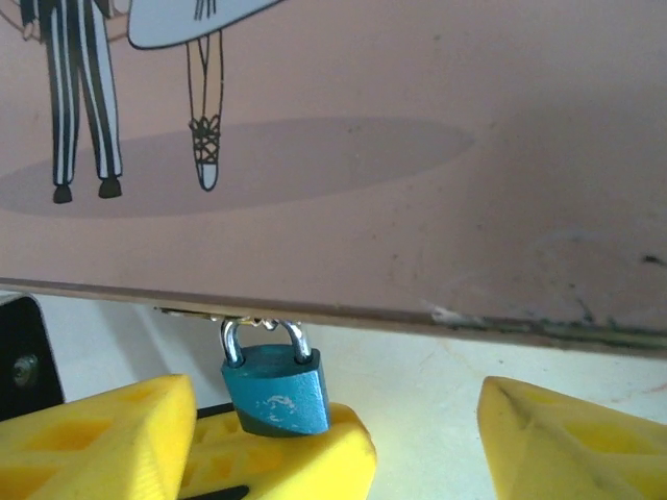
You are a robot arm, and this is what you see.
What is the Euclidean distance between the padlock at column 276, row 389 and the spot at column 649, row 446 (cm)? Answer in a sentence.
A string stretched from the padlock at column 276, row 389 to the spot at column 649, row 446 would measure 7.5 cm.
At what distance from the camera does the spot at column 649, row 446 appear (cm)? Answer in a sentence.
From where the picture was taken, the spot at column 649, row 446 is about 6.3 cm away.
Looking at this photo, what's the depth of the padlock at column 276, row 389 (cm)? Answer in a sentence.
From the lens, the padlock at column 276, row 389 is about 10.3 cm away.
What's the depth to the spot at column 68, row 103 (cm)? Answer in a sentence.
The depth of the spot at column 68, row 103 is 7.8 cm.
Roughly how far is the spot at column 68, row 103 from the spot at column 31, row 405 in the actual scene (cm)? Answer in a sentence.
Taking depth into account, the spot at column 68, row 103 and the spot at column 31, row 405 are 9.5 cm apart.
